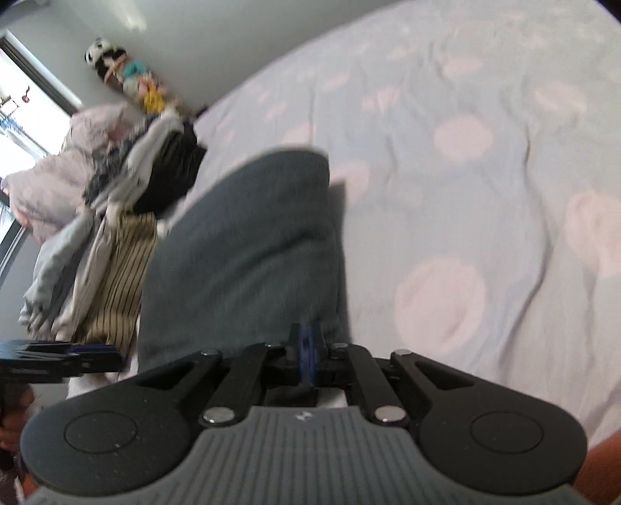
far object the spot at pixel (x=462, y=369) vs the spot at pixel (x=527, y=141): spot at pixel (x=527, y=141)
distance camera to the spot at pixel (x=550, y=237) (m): 0.162
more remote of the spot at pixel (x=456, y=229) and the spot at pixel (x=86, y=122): spot at pixel (x=86, y=122)
